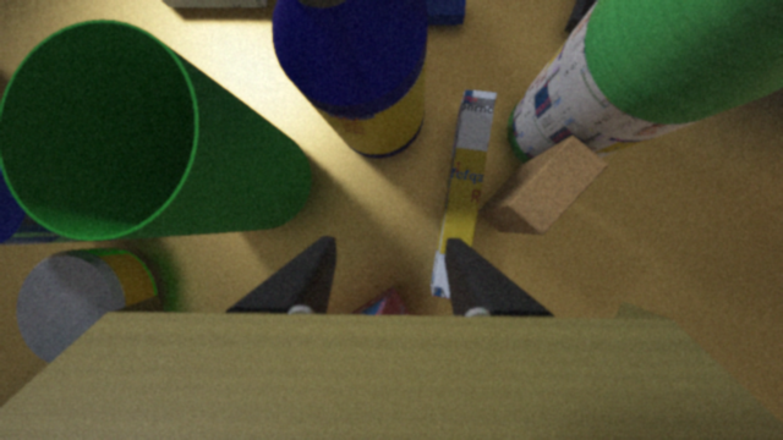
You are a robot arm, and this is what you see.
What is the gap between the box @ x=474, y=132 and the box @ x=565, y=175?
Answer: ~0.6 centimetres
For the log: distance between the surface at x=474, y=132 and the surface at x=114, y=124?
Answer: ~20.0 centimetres
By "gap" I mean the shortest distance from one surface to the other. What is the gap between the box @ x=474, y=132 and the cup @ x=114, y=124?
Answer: ~10.1 centimetres
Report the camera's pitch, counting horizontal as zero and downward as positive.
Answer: ~85°
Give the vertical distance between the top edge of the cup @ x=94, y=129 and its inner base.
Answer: ~12.0 centimetres
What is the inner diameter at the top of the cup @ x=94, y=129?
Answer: ~8.2 centimetres
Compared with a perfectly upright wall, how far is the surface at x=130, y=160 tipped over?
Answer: ~1°
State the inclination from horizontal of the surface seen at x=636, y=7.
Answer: ~62°
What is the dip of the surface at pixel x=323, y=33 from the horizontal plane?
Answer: ~54°
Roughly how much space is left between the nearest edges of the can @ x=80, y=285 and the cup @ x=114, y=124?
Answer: ~7.5 centimetres
